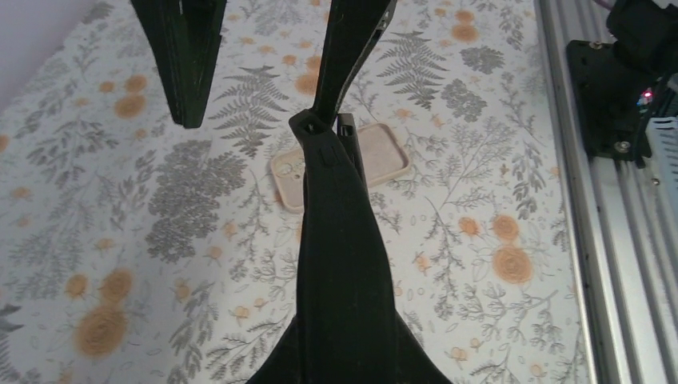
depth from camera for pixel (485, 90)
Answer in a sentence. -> It's about 18.3 inches away.
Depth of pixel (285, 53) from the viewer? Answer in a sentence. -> It's roughly 19.6 inches from the lens.
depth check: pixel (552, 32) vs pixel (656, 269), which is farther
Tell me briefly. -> Looks like pixel (552, 32).
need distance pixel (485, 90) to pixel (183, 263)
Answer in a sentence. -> They're about 16.8 inches apart.
